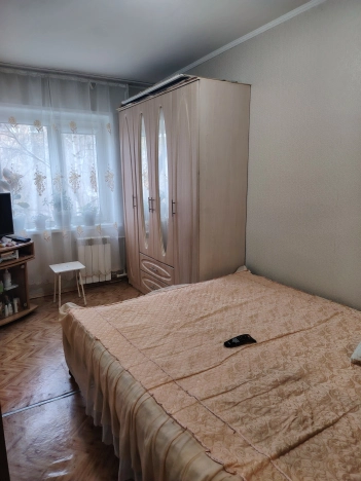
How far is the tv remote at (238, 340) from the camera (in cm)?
180.9
